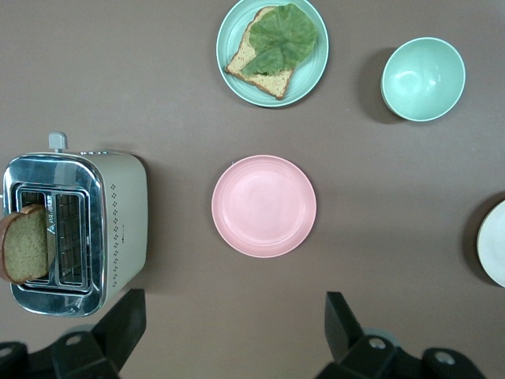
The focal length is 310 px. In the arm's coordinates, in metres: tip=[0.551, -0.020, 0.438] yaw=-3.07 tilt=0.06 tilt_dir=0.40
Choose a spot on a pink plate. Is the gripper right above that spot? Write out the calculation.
Pink plate: at (264, 205)
Spot straight below the gripper: (262, 200)
Gap right in the picture ≈ 0.004 m
Gap up in the picture ≈ -0.010 m
Picture right, in the arm's axes = (cos(yaw), sin(yaw)) = (cos(-3.07), sin(-3.07)) = (-0.997, -0.072)
Picture up, in the arm's axes = (-sin(yaw), cos(yaw)) = (0.072, -0.997)
Move = gap right × picture right + gap up × picture up = 0.004 × (-0.997, -0.072) + (-0.010) × (0.072, -0.997) = (-0.005, 0.010) m
New position = tip + move = (0.551, -0.020) + (-0.005, 0.010) = (0.546, -0.010) m
Length of the move = √((-0.005)² + 0.010²) = 0.011 m
Lined up (within 0.02 m)? 0.011 < 0.02, so yes
